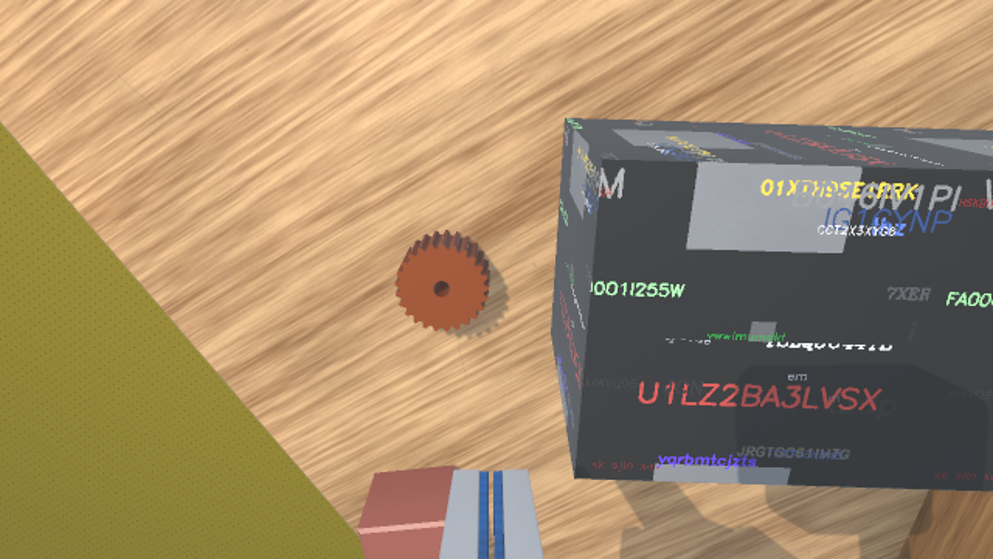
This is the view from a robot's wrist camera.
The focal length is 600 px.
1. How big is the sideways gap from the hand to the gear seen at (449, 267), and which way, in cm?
1.6 cm to the left
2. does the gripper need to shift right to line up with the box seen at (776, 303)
yes
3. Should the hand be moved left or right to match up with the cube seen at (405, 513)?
left
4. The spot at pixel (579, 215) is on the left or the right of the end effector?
right
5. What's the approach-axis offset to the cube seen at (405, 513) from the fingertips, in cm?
9.8 cm
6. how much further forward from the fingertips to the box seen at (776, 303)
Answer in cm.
3.2 cm
